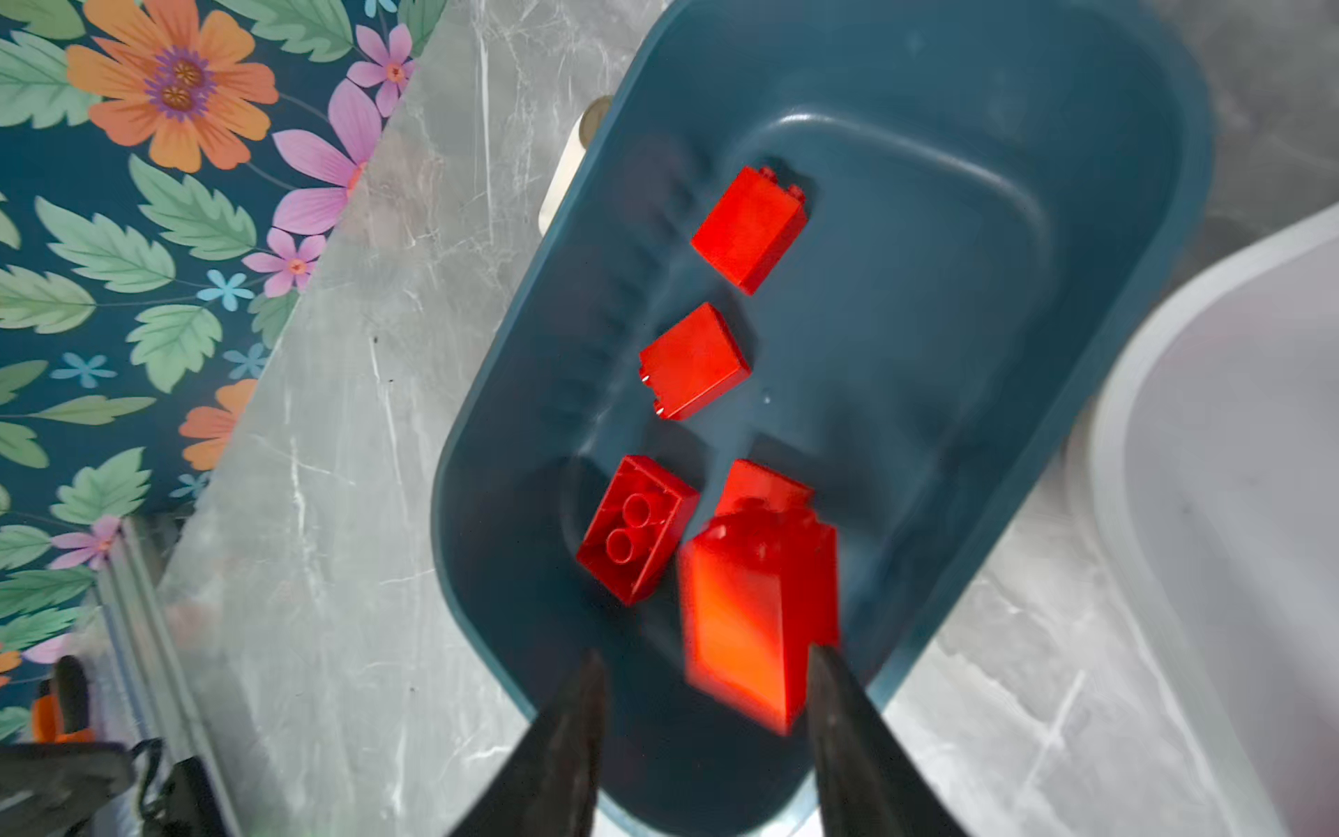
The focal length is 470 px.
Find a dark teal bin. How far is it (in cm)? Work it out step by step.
Pixel: (1087, 217)
Endpoints: (563, 202), (1019, 506)
Size in pixels = √((1019 − 563)² + (506 − 202)²) = 548 px
Physical size ≈ 15.9 cm
Distance = focal length × physical size ÷ size in pixels = 470 × 15.9 ÷ 548 = 13.6 cm
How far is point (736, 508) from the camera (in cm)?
18.2
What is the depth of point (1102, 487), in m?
0.101
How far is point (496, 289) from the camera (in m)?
0.269
